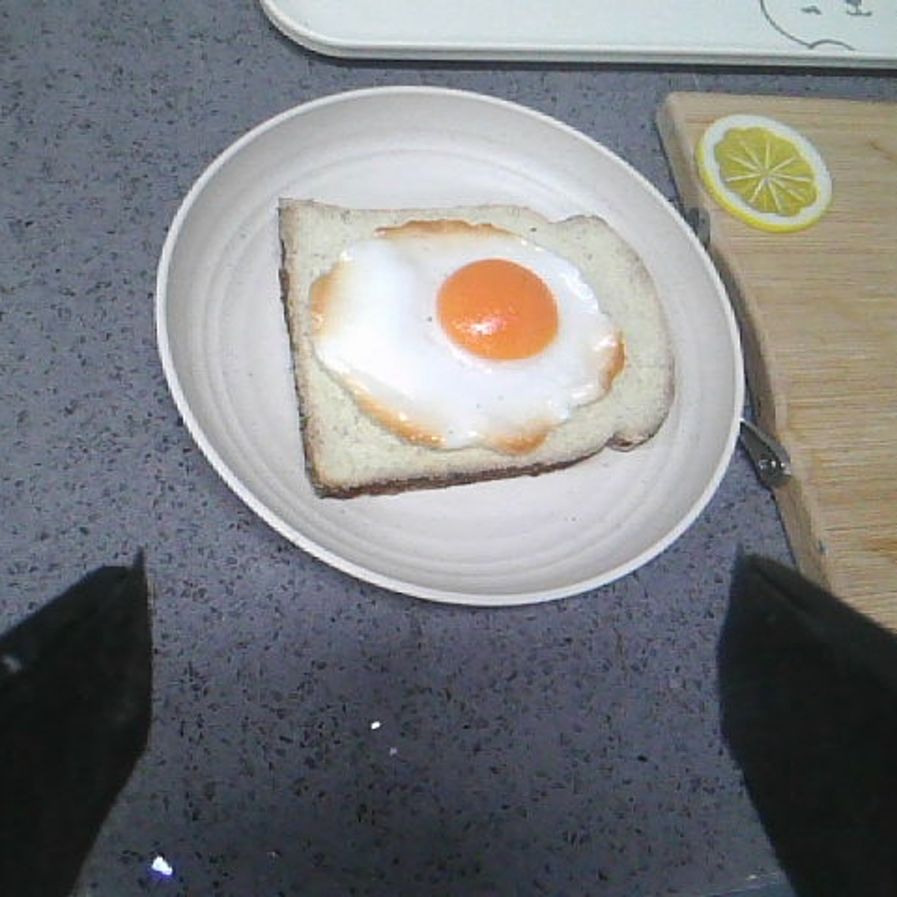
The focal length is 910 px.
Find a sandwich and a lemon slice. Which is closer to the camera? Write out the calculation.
Sandwich: pixel (469, 337), depth ≈ 30.2 cm
Lemon slice: pixel (767, 172), depth ≈ 38.4 cm
Depths: 30.2 < 38.4
Closer: sandwich
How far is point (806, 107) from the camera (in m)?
0.412
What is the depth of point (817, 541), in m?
0.311
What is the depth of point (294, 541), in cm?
25.7
